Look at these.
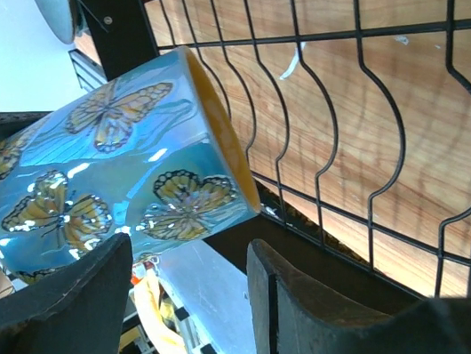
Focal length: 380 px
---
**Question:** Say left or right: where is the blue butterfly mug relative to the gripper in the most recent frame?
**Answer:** Left

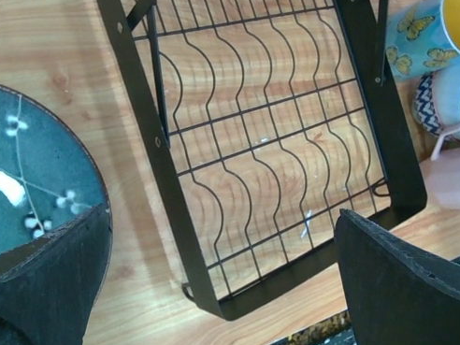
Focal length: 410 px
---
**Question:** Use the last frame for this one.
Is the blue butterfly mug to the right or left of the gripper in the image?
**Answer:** Right

